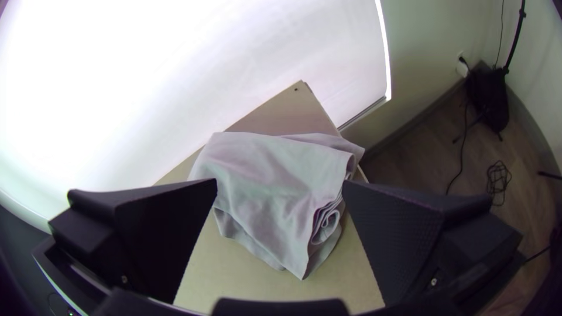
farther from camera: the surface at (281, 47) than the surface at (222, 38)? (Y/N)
Y

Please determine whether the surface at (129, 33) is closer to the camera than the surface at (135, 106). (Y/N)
Y

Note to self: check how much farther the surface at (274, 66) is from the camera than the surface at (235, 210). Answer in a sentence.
Behind the surface at (235, 210), at a greater camera distance, sits the surface at (274, 66), by 14 centimeters.

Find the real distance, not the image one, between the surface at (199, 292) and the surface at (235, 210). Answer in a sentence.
A string stretched from the surface at (199, 292) to the surface at (235, 210) would measure 24 centimeters.

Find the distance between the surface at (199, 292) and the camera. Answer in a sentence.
The photo places the surface at (199, 292) at a depth of 30 centimeters.

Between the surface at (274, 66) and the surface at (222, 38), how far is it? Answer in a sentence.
The straight-line distance between the surface at (222, 38) and the surface at (274, 66) is 13 centimeters.

